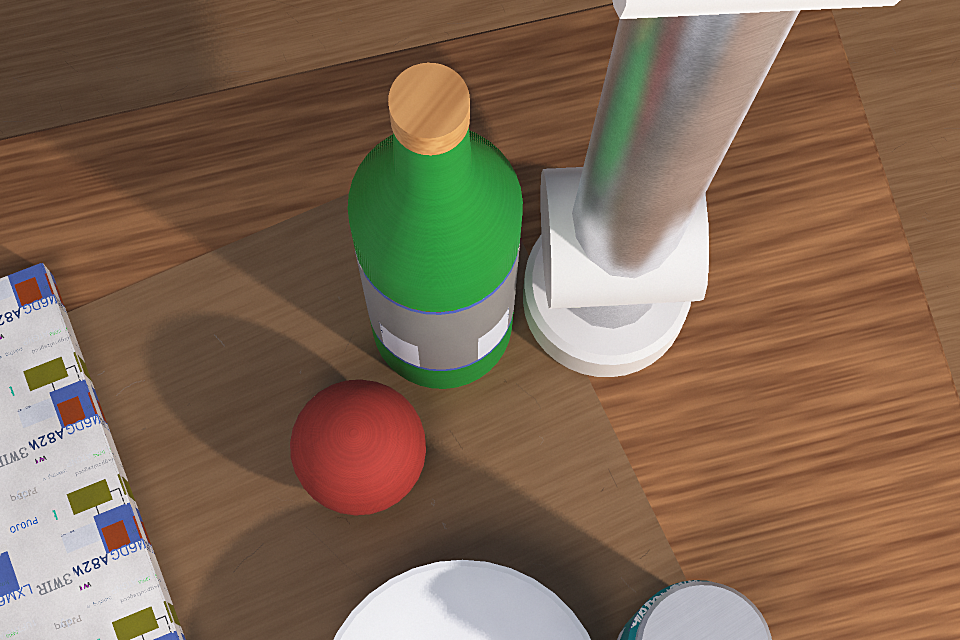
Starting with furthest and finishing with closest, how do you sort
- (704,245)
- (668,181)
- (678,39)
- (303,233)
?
1. (303,233)
2. (704,245)
3. (668,181)
4. (678,39)

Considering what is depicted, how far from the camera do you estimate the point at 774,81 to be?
0.944 meters

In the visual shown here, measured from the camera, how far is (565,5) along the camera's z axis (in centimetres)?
171.1

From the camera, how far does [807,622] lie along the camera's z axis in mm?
863

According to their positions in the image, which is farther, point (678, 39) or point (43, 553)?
point (43, 553)

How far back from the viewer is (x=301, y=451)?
2.719 ft

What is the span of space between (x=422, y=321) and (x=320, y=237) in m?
0.168

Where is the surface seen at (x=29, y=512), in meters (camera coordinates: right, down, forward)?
(-0.229, 0.098, 0.850)

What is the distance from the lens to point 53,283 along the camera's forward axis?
897 mm

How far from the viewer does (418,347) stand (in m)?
0.815

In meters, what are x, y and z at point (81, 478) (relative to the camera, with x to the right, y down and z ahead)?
(-0.204, 0.081, 0.855)

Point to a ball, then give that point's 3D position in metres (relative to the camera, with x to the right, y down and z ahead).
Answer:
(358, 447), at (-0.059, 0.062, 0.816)

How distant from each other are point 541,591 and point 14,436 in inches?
11.12

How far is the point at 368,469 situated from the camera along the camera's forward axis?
2.683ft

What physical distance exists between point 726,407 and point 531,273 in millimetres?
128

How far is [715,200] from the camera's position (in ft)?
3.034

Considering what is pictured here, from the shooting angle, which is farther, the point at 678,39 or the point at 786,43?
the point at 786,43

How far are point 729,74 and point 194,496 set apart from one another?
46.5 centimetres
